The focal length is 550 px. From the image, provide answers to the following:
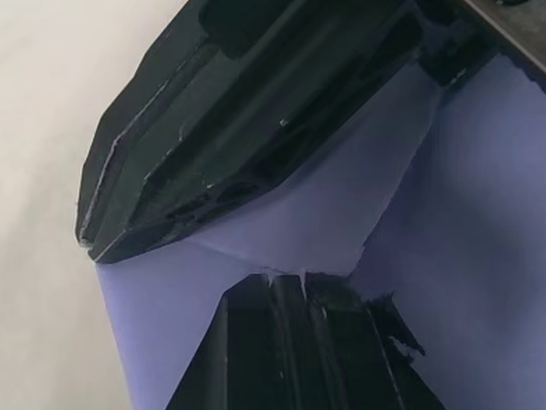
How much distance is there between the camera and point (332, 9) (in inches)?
3.16

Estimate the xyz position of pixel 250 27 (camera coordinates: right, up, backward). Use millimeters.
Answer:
(-3, 26, -81)

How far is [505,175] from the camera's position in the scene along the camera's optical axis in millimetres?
99

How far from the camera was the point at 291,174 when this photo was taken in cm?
9.9

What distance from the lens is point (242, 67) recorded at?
8.1 centimetres

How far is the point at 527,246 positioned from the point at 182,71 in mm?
63

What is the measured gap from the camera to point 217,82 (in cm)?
8.3

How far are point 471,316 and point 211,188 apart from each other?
0.05m

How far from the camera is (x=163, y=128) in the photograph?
87 mm

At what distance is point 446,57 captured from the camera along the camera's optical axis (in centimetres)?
10.0

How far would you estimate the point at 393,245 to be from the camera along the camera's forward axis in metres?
0.10

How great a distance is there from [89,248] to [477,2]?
0.07m

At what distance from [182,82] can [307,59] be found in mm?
19

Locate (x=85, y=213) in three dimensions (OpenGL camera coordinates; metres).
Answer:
(-0.034, -0.001, -0.097)

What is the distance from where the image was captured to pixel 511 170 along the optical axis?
0.10 meters

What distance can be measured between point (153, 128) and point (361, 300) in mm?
42

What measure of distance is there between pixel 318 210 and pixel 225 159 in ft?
0.08

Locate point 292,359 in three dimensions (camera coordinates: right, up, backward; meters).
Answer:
(0.002, -0.018, -0.064)
